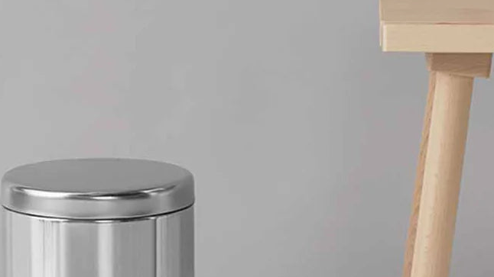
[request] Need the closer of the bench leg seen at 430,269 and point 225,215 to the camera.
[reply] the bench leg seen at 430,269
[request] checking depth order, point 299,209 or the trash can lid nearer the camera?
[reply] the trash can lid
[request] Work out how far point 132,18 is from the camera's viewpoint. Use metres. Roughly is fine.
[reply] about 2.3 m
